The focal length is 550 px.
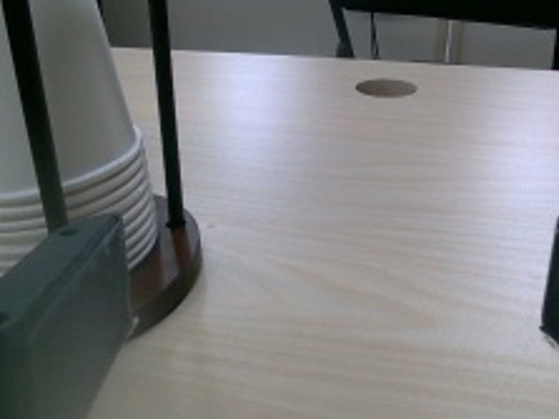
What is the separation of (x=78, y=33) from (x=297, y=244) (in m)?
0.123

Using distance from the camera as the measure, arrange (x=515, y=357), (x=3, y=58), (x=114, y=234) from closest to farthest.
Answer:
1. (x=114, y=234)
2. (x=3, y=58)
3. (x=515, y=357)

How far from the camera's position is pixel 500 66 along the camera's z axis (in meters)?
1.470

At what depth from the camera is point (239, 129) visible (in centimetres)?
36.7

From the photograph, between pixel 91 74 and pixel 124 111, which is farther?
pixel 124 111

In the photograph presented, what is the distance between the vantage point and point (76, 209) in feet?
0.601

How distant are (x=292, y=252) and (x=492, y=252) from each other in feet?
0.284

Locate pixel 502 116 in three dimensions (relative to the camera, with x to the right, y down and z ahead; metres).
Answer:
(0.154, -0.064, 0.374)

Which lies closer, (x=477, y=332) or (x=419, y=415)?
(x=419, y=415)

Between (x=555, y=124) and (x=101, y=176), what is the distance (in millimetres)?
302

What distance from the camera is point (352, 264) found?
22.8 centimetres

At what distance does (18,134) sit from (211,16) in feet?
5.307

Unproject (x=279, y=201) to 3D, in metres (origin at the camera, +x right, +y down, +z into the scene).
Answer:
(0.000, -0.004, 0.278)

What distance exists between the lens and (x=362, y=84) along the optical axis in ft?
1.474

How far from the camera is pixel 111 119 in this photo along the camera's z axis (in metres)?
0.188

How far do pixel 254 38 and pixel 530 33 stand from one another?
776 mm

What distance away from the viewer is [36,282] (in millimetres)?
73

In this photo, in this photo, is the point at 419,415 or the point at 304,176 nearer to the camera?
the point at 419,415

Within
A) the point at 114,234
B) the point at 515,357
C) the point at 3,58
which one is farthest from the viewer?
the point at 515,357

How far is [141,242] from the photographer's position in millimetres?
211

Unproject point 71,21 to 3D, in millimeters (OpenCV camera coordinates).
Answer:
(-64, -58, 169)

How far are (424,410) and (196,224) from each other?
0.122 m

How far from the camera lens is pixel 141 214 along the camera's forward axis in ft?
0.684
